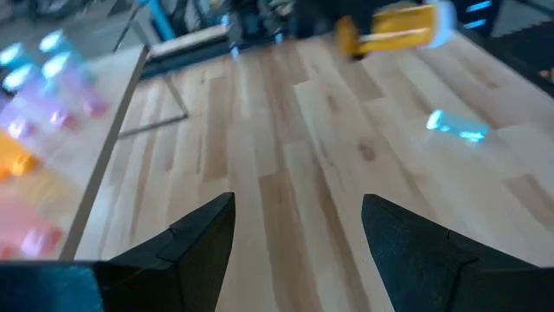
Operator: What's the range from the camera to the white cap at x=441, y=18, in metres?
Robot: Somewhere near 0.177 metres.
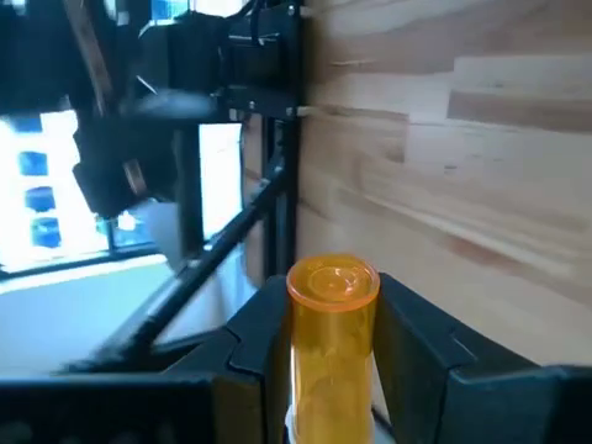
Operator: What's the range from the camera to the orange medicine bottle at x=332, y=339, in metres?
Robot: Somewhere near 0.092 metres.
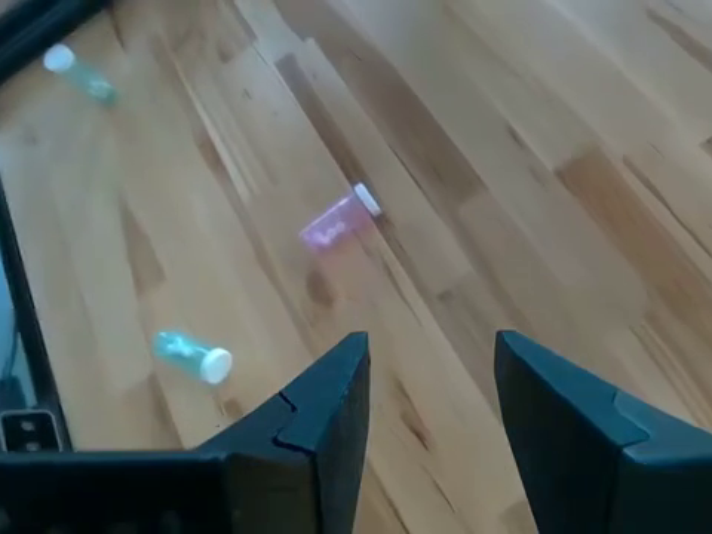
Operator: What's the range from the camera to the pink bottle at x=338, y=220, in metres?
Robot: Somewhere near 0.389 metres.
